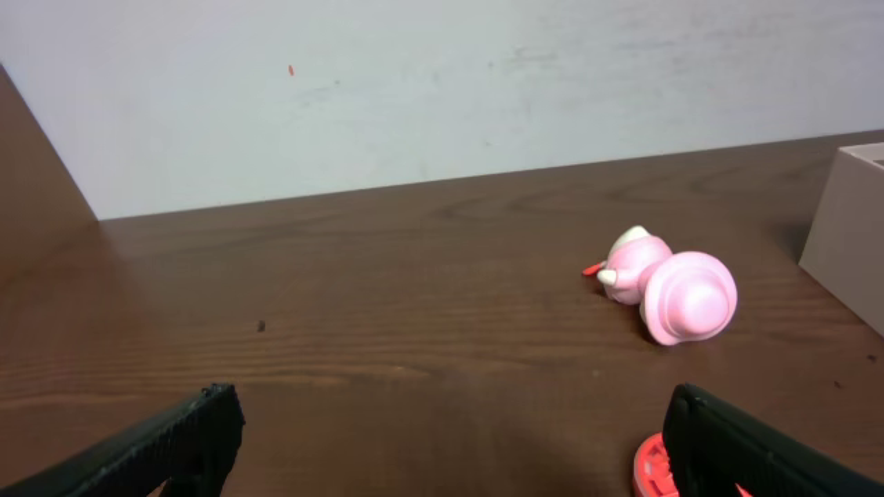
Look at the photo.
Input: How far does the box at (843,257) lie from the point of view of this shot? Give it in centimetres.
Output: 32.1
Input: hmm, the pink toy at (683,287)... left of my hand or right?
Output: right
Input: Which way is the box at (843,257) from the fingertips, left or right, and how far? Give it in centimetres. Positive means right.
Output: 28.9
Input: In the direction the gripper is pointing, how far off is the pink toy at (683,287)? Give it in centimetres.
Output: 18.2
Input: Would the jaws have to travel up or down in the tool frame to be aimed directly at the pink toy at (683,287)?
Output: down
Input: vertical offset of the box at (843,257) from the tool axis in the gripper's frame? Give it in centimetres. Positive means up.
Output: -7.4
